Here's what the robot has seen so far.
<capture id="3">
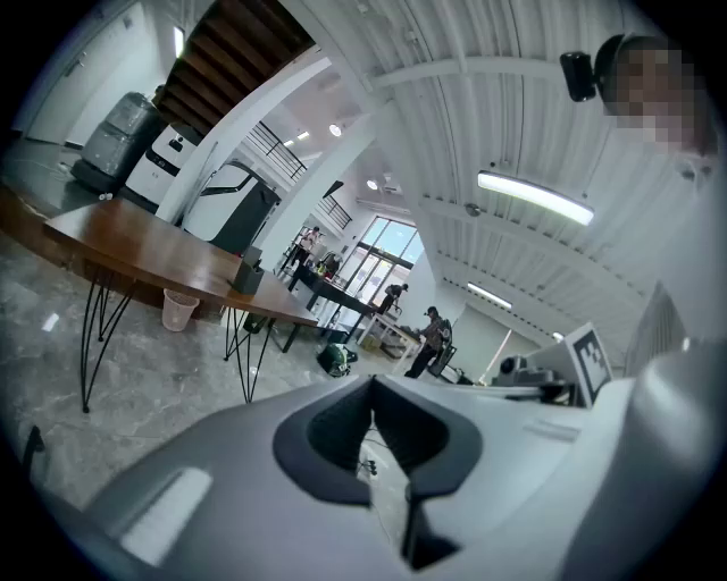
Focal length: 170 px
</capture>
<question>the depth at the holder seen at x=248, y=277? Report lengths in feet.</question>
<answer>1.8 ft</answer>
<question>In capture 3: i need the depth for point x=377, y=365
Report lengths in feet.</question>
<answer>9.0 ft</answer>
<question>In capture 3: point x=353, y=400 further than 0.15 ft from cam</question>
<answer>yes</answer>
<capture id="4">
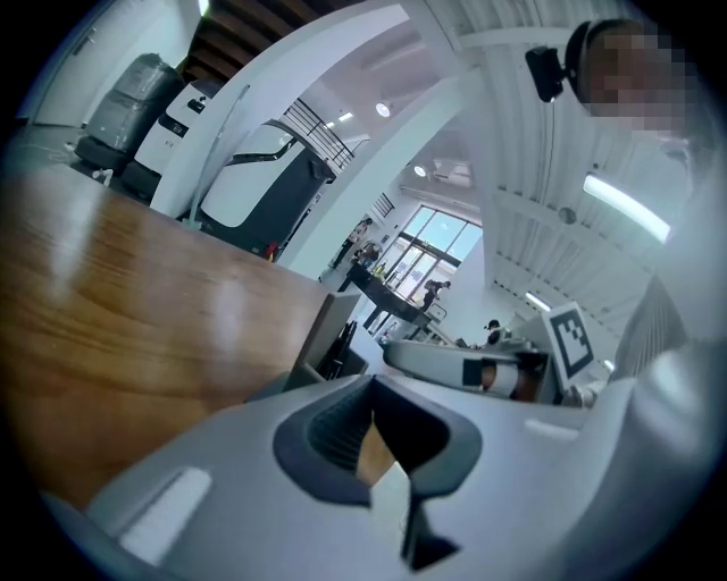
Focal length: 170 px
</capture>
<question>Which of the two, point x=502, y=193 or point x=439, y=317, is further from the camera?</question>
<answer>point x=439, y=317</answer>
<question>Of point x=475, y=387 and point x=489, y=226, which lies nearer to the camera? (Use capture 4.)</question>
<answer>point x=475, y=387</answer>
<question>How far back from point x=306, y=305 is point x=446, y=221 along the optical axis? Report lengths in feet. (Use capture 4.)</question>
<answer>12.9 ft</answer>
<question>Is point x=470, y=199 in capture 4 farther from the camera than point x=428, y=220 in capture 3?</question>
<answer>yes</answer>
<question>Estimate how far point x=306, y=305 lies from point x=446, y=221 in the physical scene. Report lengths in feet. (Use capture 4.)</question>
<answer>16.5 ft</answer>
